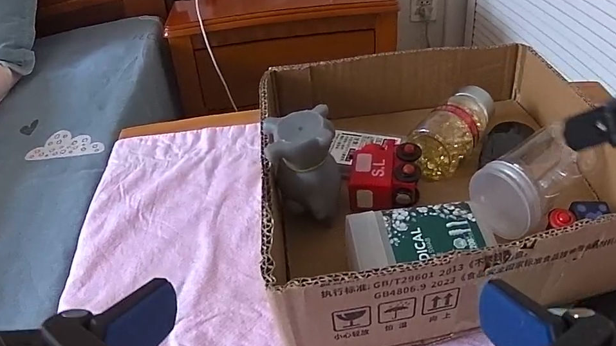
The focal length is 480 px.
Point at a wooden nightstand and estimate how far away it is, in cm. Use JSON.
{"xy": [299, 18], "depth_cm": 90.9}
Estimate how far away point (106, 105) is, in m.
0.70
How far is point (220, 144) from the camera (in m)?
0.45
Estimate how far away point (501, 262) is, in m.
0.23
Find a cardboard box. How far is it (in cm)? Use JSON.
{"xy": [331, 311], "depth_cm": 23.3}
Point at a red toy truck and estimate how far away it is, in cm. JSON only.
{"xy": [385, 172], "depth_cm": 32.6}
